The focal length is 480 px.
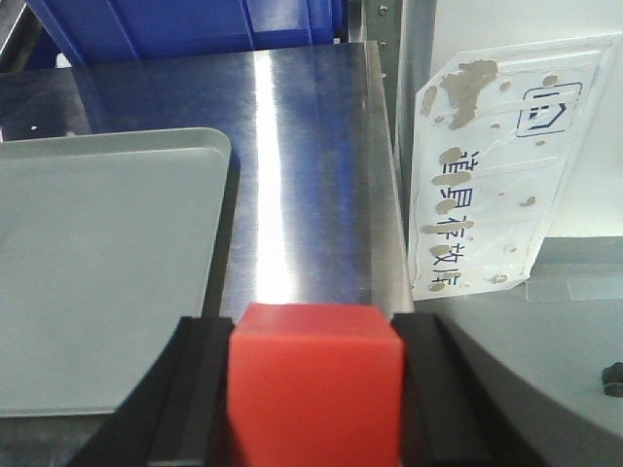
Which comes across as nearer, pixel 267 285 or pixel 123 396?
pixel 123 396

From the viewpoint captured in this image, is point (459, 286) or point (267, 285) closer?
point (267, 285)

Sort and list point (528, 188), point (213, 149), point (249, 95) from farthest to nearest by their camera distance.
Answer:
point (528, 188)
point (249, 95)
point (213, 149)

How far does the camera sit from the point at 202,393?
0.085m

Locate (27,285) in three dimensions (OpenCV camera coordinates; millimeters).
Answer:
(-203, 49, 348)

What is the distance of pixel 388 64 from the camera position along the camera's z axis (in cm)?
70.1

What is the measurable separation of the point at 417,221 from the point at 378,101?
568mm

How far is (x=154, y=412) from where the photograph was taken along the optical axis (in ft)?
0.262

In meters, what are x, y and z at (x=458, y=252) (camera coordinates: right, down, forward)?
(0.322, 0.077, 1.060)

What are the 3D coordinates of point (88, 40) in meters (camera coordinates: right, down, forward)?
(-0.251, -0.199, 0.546)

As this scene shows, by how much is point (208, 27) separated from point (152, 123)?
14.3 cm

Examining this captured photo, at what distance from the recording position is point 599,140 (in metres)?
0.876

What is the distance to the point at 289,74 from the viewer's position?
497 millimetres

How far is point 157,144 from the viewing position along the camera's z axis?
0.427m

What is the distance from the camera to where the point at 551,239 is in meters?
1.096

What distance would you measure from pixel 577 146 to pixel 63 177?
83.2 centimetres

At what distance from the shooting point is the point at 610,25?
0.715 metres

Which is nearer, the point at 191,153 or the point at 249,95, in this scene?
the point at 191,153

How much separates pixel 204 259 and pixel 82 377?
0.106 m

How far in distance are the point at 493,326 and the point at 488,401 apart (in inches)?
45.40

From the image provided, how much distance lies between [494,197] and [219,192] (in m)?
0.701

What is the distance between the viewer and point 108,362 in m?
0.303

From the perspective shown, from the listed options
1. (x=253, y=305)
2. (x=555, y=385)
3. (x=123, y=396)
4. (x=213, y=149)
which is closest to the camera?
(x=253, y=305)
